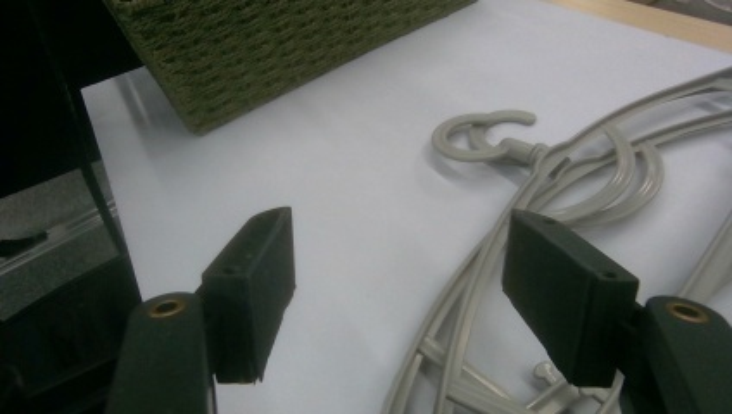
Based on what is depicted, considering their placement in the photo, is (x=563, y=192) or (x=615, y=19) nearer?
(x=563, y=192)

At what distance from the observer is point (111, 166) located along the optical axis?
13.42 inches

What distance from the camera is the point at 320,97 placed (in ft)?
1.203

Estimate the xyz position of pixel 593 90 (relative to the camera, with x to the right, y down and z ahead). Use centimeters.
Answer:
(19.5, -9.9, 31.8)

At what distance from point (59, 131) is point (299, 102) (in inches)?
48.91

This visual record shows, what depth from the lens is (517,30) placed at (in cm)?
40.0

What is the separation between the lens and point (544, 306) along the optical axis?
0.086 metres

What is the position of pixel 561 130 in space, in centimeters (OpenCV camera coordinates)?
(15.4, -6.0, 29.2)

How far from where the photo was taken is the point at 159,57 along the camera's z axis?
29.9 centimetres

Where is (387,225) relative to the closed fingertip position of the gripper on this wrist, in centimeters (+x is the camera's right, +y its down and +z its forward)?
(0.6, 0.6, 14.4)

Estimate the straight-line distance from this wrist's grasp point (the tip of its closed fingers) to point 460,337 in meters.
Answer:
0.108

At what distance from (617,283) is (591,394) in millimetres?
132

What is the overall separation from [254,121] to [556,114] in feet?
0.874

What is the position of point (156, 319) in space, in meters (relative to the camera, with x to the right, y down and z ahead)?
(-0.036, 0.019, 0.063)

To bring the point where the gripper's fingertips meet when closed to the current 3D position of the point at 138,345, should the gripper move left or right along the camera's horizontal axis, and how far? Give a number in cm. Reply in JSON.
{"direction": "left", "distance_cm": 4.4}

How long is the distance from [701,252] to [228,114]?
0.369m

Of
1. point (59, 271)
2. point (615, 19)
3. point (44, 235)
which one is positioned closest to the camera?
point (615, 19)

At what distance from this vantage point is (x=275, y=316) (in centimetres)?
8.5

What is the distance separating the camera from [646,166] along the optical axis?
0.814 ft

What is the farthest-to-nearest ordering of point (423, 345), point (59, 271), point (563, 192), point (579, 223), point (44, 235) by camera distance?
point (44, 235), point (59, 271), point (563, 192), point (579, 223), point (423, 345)

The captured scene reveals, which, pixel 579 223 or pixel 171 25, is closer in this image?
pixel 579 223

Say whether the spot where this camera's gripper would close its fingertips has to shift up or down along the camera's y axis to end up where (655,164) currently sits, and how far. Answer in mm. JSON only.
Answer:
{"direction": "up", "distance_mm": 34}

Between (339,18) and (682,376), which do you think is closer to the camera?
(682,376)

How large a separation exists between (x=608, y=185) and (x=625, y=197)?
0.089 feet

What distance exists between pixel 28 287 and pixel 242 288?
4.770ft

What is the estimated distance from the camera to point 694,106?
0.289m

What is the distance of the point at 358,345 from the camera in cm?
20.6
